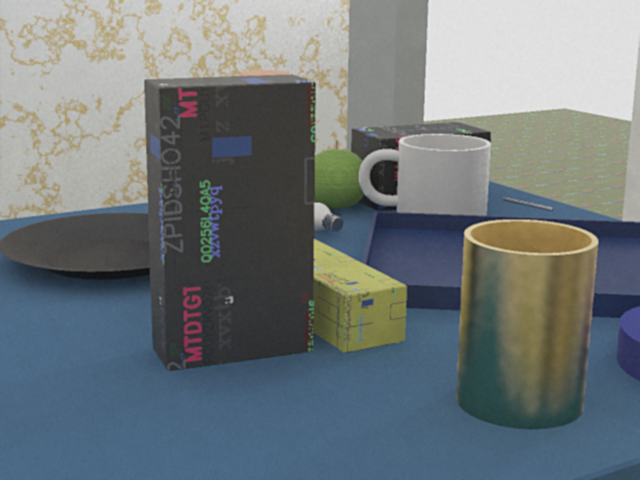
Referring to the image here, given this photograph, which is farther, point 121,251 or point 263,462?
point 121,251

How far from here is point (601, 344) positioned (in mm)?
694

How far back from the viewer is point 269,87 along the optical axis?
0.617 metres

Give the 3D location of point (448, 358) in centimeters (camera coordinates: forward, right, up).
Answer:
(66.7, 8.1, -7.5)

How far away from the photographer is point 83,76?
4.006 ft

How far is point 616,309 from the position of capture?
74.2 centimetres

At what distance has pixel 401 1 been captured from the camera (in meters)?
3.671

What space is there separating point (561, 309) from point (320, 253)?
23.5 centimetres

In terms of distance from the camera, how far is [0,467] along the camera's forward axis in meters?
0.522

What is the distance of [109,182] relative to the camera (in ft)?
4.163

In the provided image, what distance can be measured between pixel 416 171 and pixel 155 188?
377 mm

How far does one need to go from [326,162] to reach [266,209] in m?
0.377

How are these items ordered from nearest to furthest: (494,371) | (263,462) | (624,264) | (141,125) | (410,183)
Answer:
(263,462), (494,371), (624,264), (410,183), (141,125)

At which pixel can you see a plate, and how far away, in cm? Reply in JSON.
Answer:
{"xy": [84, 245], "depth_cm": 88.8}

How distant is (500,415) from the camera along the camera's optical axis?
1.879ft

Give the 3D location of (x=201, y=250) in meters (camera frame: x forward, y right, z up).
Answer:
(0.628, -0.070, -0.006)

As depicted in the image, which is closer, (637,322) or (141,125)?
(637,322)

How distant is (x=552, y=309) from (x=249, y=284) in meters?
0.189

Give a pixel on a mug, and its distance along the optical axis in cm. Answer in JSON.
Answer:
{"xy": [435, 175], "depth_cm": 94.5}
